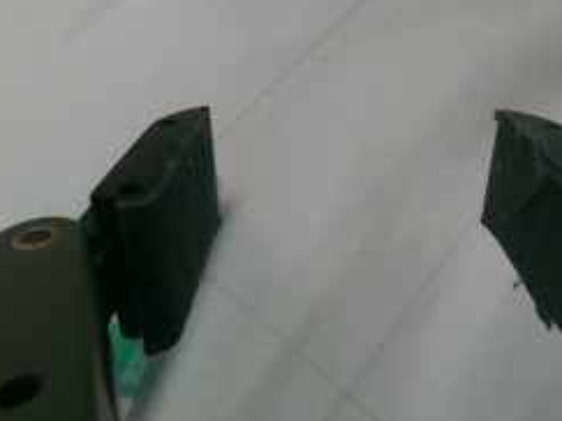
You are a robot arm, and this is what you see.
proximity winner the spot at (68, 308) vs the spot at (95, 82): spot at (68, 308)
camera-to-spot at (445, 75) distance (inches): 7.5
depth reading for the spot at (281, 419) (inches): 5.7
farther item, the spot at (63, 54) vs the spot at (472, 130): spot at (63, 54)
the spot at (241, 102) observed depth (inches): 7.8
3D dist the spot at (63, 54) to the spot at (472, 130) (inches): 6.8
